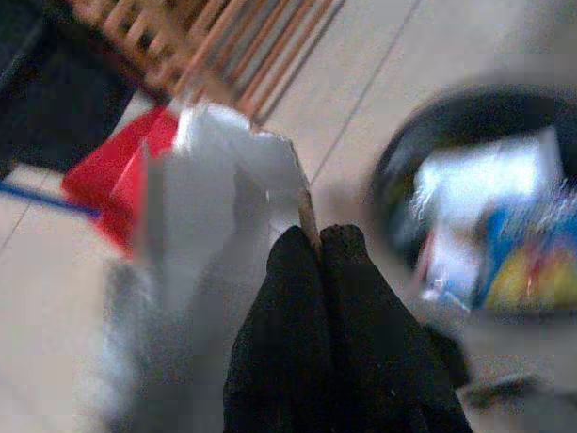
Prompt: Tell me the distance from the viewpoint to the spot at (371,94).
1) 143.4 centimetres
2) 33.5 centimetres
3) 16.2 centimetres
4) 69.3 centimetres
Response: 4) 69.3 centimetres

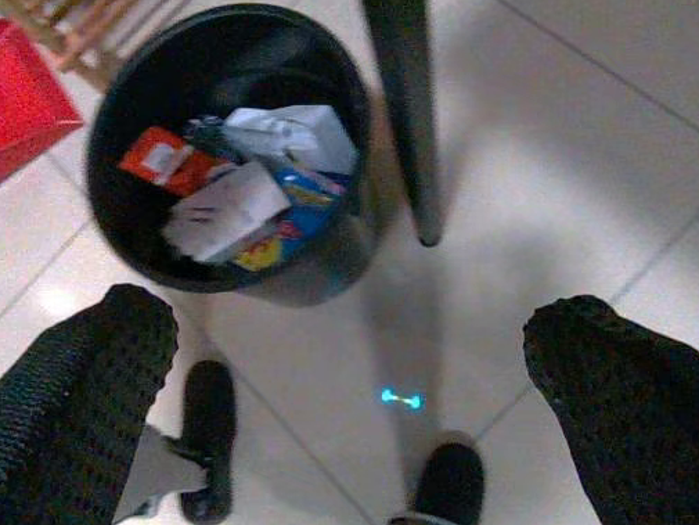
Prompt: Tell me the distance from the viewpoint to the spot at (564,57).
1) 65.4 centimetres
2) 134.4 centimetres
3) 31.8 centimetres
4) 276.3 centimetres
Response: 1) 65.4 centimetres

